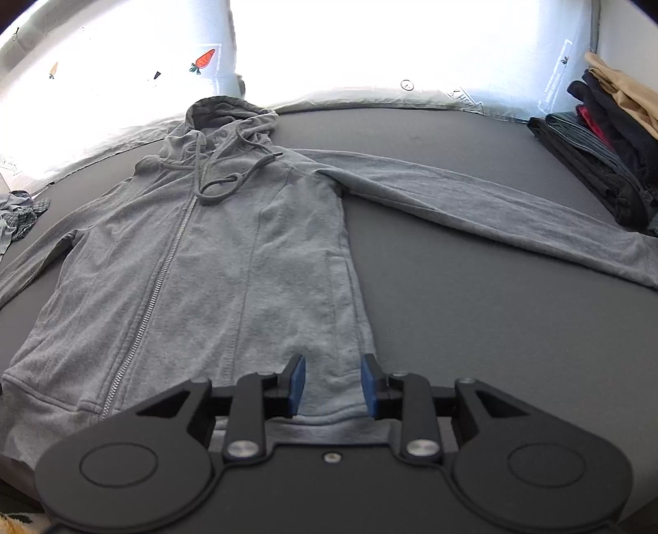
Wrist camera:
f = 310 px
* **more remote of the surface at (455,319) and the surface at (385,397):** surface at (455,319)
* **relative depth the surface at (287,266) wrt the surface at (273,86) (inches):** -11.5
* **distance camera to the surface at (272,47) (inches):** 19.0
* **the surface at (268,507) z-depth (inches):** 1.6
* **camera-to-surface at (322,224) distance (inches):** 11.7
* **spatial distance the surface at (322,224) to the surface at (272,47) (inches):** 18.9
